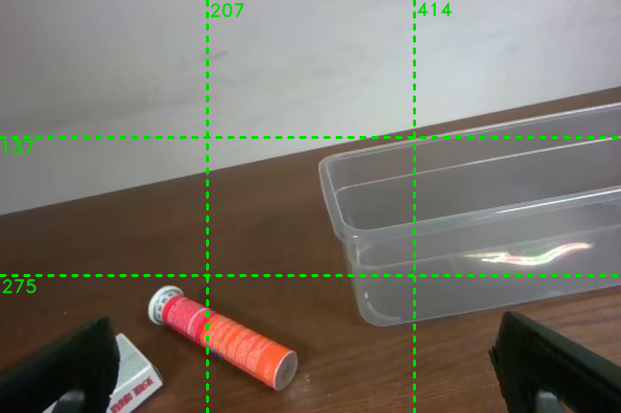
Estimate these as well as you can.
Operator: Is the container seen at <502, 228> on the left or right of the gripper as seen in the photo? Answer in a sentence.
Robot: The lateral correction needed for the container seen at <502, 228> is to the right.
